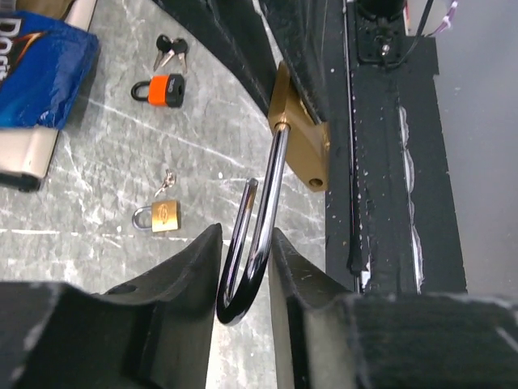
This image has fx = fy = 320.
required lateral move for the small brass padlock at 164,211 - left
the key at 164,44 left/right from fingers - left by 5.3 inches
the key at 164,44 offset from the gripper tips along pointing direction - 14.9 inches
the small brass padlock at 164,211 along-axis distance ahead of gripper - 5.9 inches
